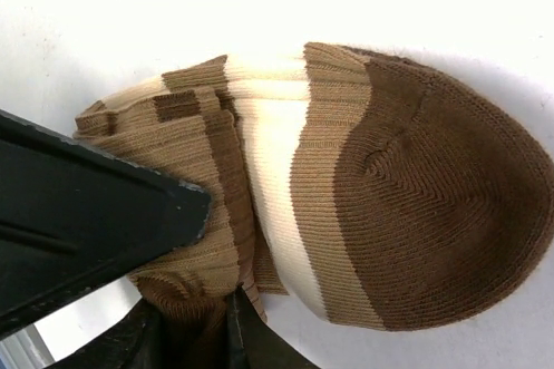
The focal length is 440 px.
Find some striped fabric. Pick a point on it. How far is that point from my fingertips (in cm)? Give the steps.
Where the fingertips would meet: at (198, 291), depth ≈ 14.9 cm
Striped fabric: at (401, 211), depth ≈ 10.6 cm
Forward = object depth - fingertip depth = 10.6 - 14.9 = -4.3 cm
Right of the fingertips ≈ 5.1 cm
Down from the fingertips ≈ -2.5 cm
Total distance = √(forward² + right² + down²) = √((-4.3)² + 5.1² + (-2.5)²) = 7.1 cm
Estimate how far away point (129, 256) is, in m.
0.11
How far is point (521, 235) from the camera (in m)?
0.10
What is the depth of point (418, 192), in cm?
10.4
